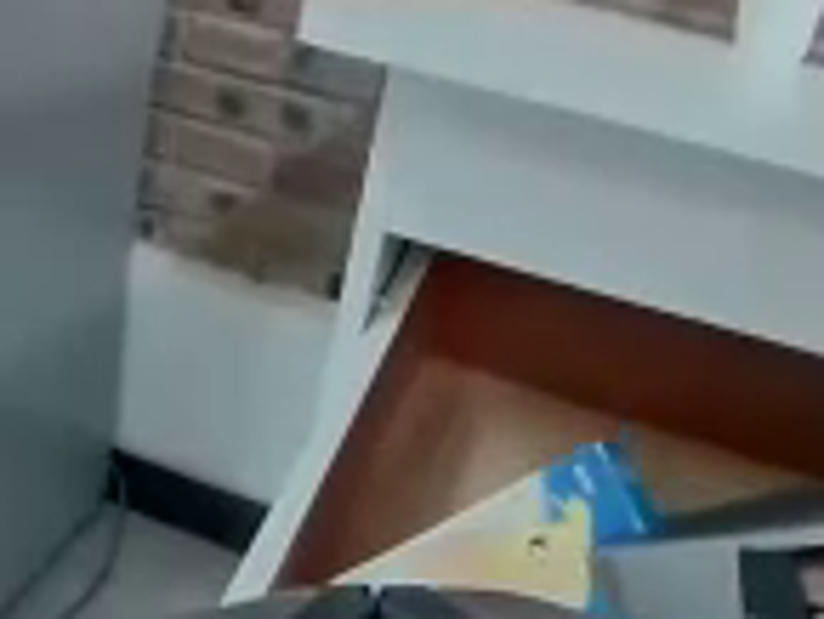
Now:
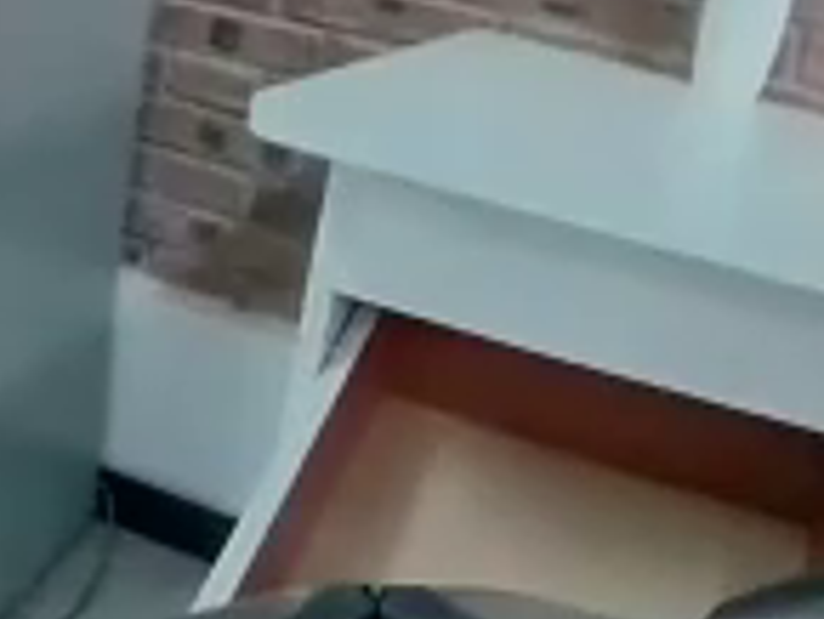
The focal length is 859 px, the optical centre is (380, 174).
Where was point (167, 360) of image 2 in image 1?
[181, 338]
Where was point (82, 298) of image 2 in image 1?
[92, 272]
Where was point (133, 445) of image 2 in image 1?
[145, 427]
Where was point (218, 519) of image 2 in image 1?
[238, 499]
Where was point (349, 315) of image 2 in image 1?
[399, 259]
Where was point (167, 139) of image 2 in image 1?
[183, 106]
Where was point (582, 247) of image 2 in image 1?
[663, 178]
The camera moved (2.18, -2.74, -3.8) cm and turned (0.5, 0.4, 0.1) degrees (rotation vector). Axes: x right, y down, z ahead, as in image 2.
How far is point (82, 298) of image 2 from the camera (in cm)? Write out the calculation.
Match in image 1: (92, 272)
Lens distortion: too large to triangulate
Depth by eye ≈ 94.8 cm
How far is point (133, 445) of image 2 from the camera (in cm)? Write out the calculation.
Match in image 1: (145, 427)
Lens distortion: too large to triangulate
Depth by eye ≈ 109.8 cm
